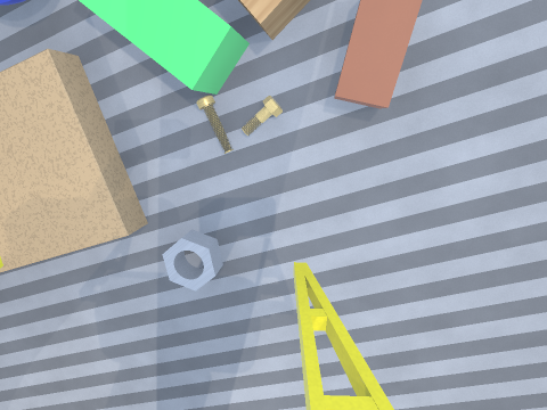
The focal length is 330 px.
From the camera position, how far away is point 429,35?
0.681 feet

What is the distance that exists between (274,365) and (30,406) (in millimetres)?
281

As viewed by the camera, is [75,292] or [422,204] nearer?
[422,204]

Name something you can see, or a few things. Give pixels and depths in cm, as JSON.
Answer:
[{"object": "box", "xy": [11, 173], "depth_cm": 24.3}, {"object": "block", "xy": [178, 38], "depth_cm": 18.5}, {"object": "bolt", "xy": [262, 115], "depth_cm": 22.5}, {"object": "nut", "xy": [186, 269], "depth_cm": 26.6}]

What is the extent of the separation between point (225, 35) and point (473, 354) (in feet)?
0.932

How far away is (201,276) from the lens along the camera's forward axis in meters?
0.253

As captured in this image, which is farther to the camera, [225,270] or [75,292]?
[75,292]

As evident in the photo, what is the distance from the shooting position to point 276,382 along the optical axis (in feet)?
0.960

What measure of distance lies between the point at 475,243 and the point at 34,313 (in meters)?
0.389

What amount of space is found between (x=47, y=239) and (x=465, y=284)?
31.7 cm

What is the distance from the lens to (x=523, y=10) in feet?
0.648

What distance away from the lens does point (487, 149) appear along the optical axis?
219 millimetres

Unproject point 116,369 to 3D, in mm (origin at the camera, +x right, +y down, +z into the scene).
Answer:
(-152, 160, 318)

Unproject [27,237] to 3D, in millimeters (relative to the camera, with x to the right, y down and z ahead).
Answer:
(-194, 26, 256)

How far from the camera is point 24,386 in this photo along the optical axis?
0.344m

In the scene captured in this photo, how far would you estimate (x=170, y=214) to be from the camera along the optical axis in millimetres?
266

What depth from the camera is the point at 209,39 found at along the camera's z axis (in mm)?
183
